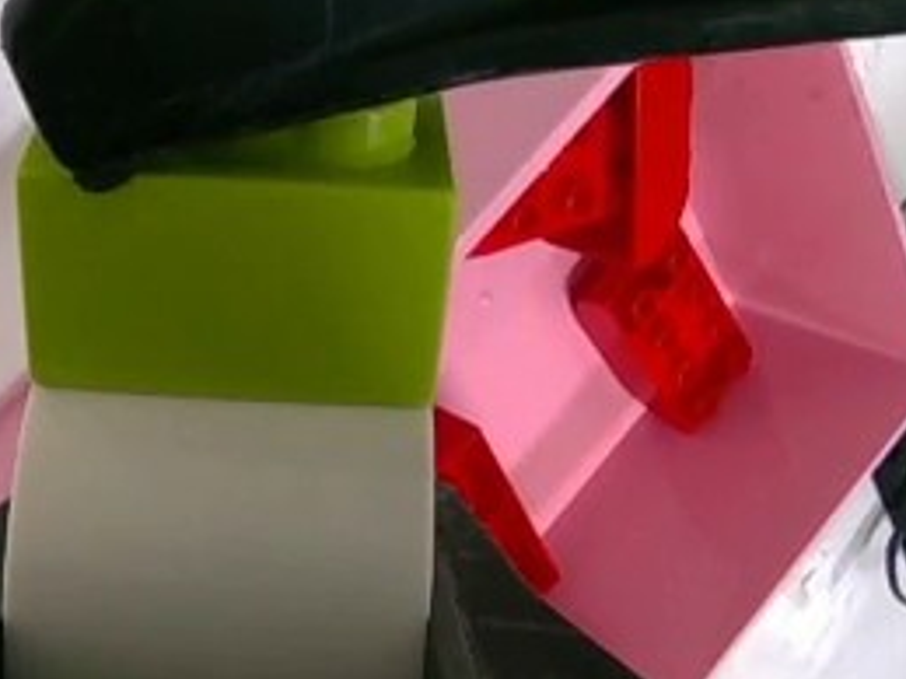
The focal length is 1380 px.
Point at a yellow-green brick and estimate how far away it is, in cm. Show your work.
Pixel: (274, 267)
Edge pixels: (26, 270), (452, 250)
Apparent span = √((452 - 26)² + (270 - 250)²) = 426 px
Physical span ≈ 3.1 cm
Distance from the camera = focal length · physical span / apparent span = 1380 · 3.1 / 426 = 10.0 cm
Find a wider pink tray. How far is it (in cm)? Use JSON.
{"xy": [676, 530], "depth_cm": 37.5}
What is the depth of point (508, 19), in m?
0.09
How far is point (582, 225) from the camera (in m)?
0.31
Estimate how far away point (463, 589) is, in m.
0.11
